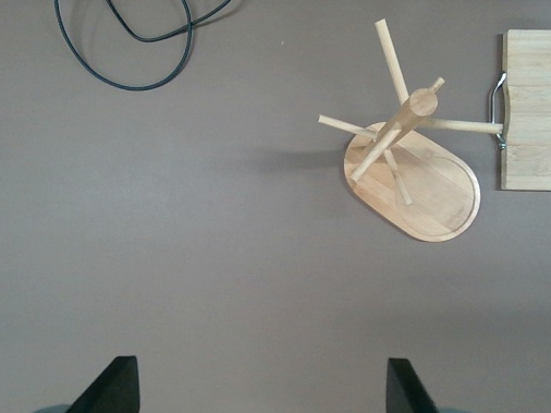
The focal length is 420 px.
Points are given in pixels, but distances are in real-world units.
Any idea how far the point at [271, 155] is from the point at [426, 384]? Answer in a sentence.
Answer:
Measured point to point, the point at [271, 155] and the point at [426, 384] are 42.6 centimetres apart.
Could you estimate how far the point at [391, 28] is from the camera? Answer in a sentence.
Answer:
The distance between the lens and the point at [391, 28] is 65.6 centimetres.
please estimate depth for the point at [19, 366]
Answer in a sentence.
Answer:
The camera's distance to the point at [19, 366] comes out to 66.9 centimetres.
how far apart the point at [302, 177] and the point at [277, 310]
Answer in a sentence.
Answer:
The distance of the point at [302, 177] from the point at [277, 310] is about 20.9 centimetres.
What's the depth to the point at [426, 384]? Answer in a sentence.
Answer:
Seen from the camera, the point at [426, 384] lies at a depth of 63.0 centimetres.
